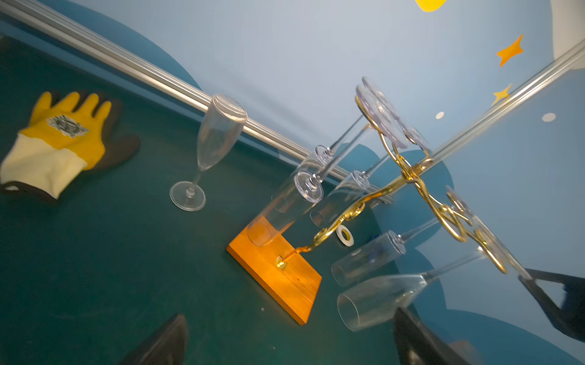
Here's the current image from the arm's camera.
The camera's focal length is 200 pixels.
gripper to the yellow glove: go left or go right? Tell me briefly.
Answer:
For the yellow glove, it's left.
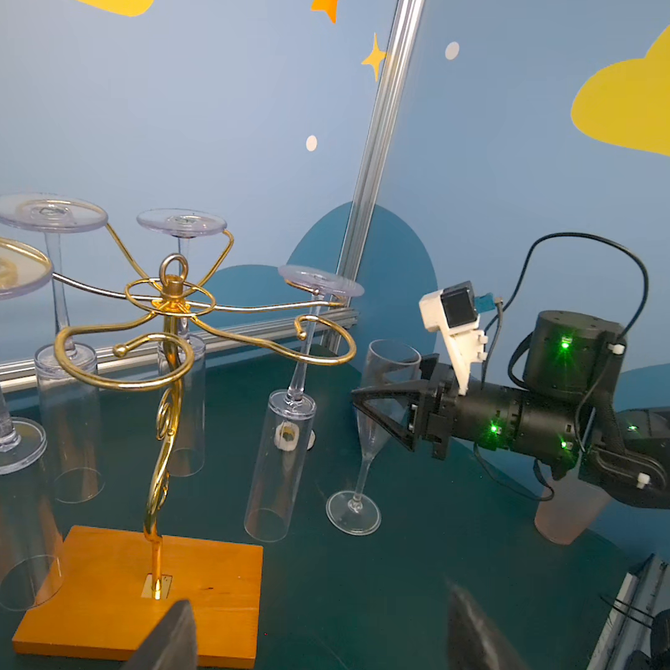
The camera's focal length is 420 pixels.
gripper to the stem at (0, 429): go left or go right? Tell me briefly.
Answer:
For the stem at (0, 429), it's left.
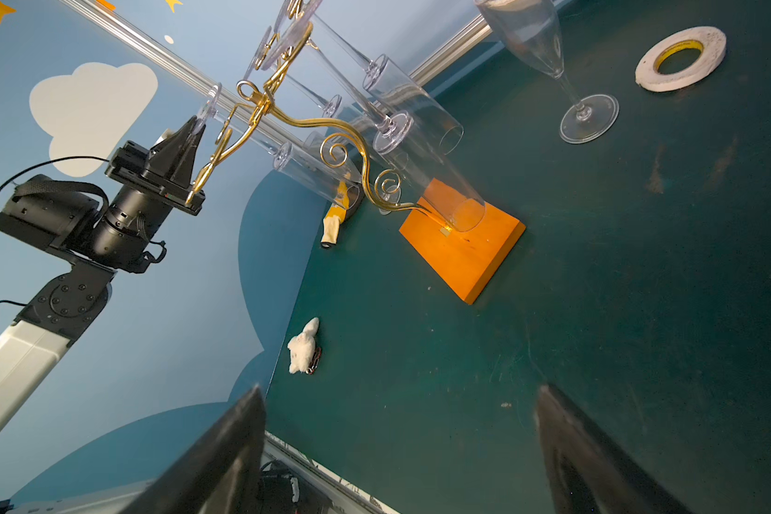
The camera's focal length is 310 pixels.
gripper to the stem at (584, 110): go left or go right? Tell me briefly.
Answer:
For the stem at (584, 110), it's right.
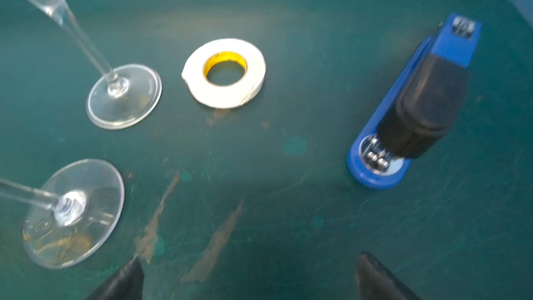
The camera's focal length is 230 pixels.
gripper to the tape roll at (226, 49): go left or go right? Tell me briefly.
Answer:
For the tape roll, it's left.
